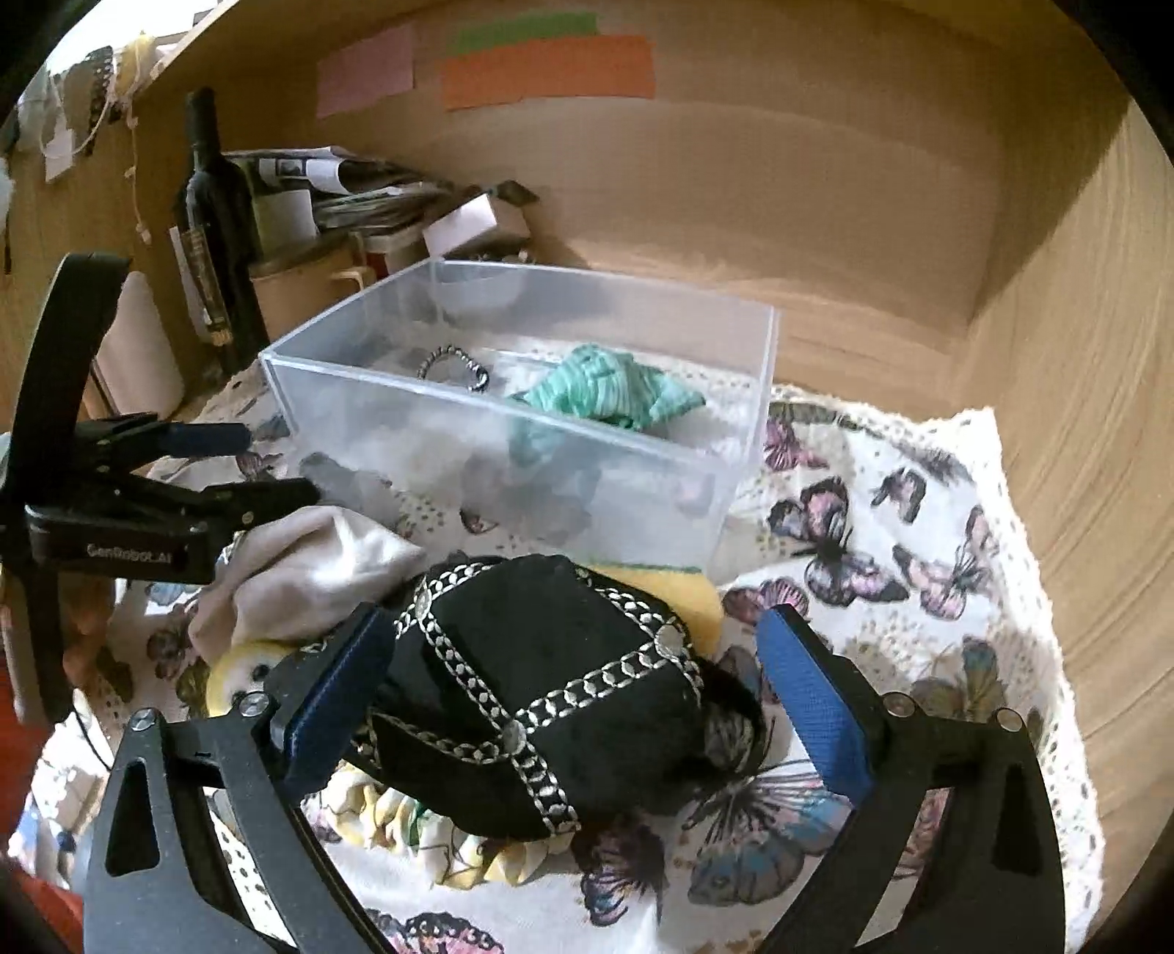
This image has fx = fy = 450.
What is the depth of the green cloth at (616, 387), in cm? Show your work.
Actual size ≈ 8.3 cm
Edge pixels: (550, 372), (699, 407)
Apparent size = √((699 - 550)² + (407 - 372)²) = 153 px
Distance from the camera = focal length · actual size / apparent size = 450 · 8.3 / 153 = 24.4 cm
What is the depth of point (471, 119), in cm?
31.5
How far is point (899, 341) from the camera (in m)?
0.32
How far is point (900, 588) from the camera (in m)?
0.17
